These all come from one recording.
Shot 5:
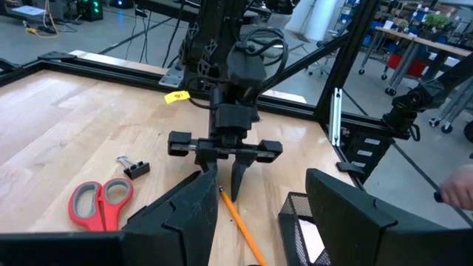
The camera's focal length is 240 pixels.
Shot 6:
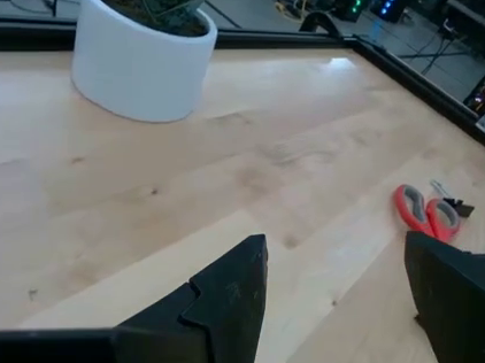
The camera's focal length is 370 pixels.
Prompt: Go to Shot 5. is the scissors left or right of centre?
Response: left

